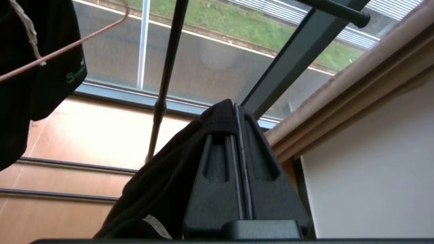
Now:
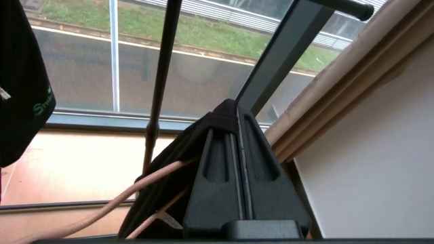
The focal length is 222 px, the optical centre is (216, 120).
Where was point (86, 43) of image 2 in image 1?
[116, 21]
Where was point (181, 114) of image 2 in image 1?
[197, 98]
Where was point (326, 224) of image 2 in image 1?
[322, 225]
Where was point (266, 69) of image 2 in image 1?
[283, 64]
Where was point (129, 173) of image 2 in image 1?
[142, 147]
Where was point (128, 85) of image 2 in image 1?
[150, 65]
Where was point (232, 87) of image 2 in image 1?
[249, 78]
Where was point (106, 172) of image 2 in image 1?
[121, 143]
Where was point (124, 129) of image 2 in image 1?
[142, 106]
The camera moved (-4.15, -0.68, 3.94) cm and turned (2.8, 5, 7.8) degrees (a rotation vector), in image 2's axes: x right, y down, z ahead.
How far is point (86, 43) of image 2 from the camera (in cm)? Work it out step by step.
Match in image 1: (116, 21)
Lens distortion: small
Corrected for the turn = (116, 21) rotated by (-2.8, -5, -7.8) degrees = (82, 46)
Disparity in x = 82 - 86 = -4 px, too small to triangulate
Estimated depth ~ 91.8 cm
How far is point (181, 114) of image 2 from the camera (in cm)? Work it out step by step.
Match in image 1: (197, 98)
Lens distortion: small
Corrected for the turn = (197, 98) rotated by (-2.8, -5, -7.8) degrees = (175, 113)
Disparity in x = 175 - 181 = -6 px, too small to triangulate
Estimated depth ~ 140.7 cm
